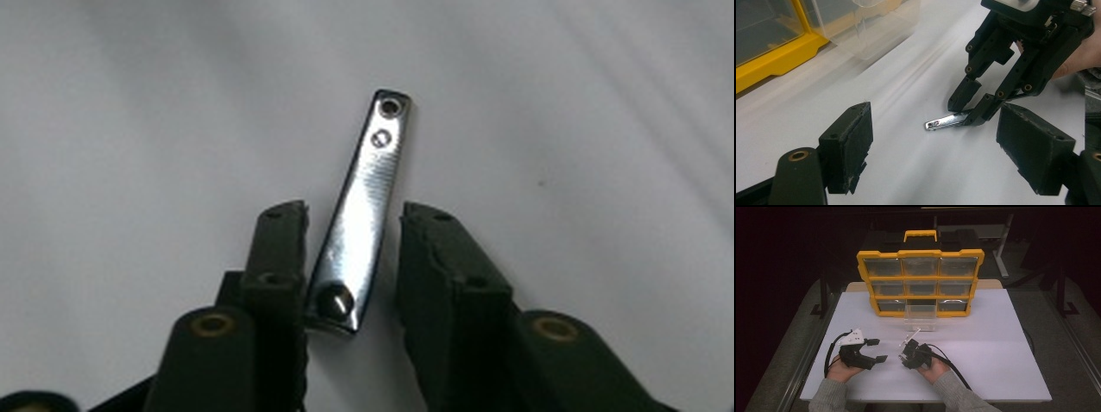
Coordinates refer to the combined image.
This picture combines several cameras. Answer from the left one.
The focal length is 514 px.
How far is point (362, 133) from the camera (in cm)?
12.0
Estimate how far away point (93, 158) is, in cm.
13.1
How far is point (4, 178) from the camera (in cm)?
13.3
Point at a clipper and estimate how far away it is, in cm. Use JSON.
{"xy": [364, 210], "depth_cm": 11.0}
